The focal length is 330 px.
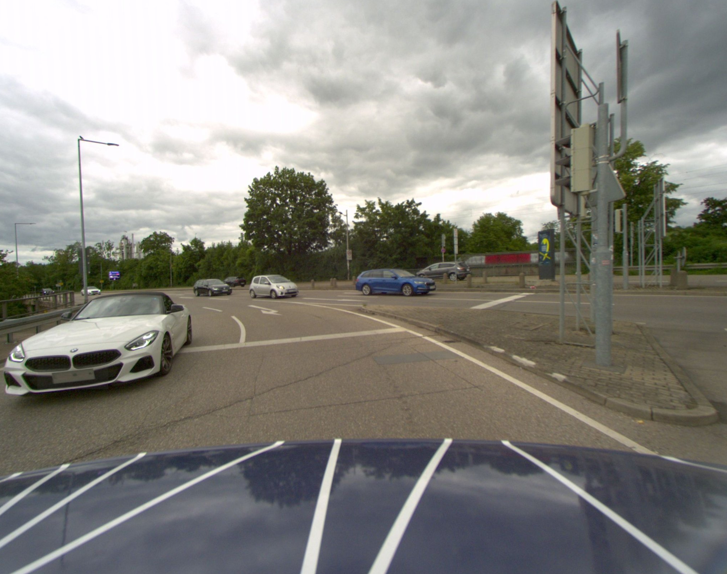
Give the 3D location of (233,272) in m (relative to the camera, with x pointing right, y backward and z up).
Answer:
(-21.97, -52.61, 2.36)

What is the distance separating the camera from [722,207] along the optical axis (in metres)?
35.6

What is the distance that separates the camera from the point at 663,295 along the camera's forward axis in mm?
12525

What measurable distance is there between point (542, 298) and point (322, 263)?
31572 mm

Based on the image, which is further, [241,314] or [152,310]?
[241,314]

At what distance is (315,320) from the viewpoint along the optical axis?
1094 cm

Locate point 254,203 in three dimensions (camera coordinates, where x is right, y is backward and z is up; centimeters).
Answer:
(-1480, -4220, 1113)

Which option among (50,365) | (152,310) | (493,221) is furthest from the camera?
(493,221)

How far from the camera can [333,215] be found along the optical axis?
145 feet

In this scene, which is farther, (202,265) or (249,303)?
(202,265)

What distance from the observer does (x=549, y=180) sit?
17.7ft

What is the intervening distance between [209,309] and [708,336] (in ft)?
56.0

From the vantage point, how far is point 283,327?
9938mm

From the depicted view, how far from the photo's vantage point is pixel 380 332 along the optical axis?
789 cm

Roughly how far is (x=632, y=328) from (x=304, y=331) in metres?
7.46

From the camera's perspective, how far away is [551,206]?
18.2ft

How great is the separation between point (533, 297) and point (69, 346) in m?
14.3

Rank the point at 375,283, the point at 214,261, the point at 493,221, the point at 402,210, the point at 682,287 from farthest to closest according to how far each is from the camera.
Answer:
the point at 214,261 → the point at 493,221 → the point at 402,210 → the point at 375,283 → the point at 682,287

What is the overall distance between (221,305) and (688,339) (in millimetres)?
18041

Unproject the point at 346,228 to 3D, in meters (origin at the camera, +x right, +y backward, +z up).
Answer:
(-2.61, -44.57, 8.12)

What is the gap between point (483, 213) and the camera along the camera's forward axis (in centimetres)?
5984

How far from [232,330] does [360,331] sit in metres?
4.24

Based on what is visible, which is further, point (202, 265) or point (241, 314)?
point (202, 265)
